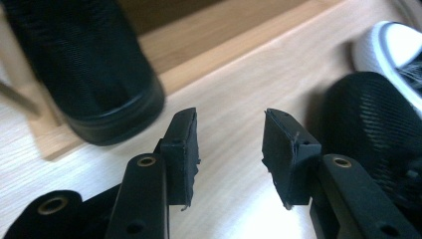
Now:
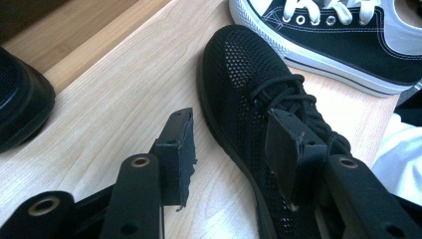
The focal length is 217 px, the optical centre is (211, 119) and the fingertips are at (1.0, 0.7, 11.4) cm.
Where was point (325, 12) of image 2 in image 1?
out of view
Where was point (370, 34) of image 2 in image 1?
out of view
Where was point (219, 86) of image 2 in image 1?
[347, 137]
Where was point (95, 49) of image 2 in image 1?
[208, 63]
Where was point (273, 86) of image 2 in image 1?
out of view
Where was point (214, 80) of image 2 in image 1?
[341, 128]
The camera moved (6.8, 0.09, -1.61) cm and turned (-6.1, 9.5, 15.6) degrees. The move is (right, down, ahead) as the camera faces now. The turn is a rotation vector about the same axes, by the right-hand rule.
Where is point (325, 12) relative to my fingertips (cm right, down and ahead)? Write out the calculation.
Same point in image 1: out of view, so can't triangulate
Estimated depth ≈ 23.7 cm
Right of the camera ≈ 12.7 cm
Down from the camera ≈ -11.9 cm
From the fingertips = (right, down, depth) - fingertips = (12.7, -11.9, 23.7) - (1.0, 0.7, 11.4) = (11.7, -12.6, 12.3) cm
Between the fingers? no
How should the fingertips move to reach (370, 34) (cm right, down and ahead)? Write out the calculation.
Same point in image 1: out of view, so can't triangulate
Estimated depth ≈ 23.4 cm
Right of the camera ≈ 17.4 cm
Down from the camera ≈ -9.3 cm
From the fingertips = (right, down, depth) - fingertips = (17.4, -9.3, 23.4) - (1.0, 0.7, 11.4) = (16.4, -10.0, 12.0) cm
Between the fingers? no
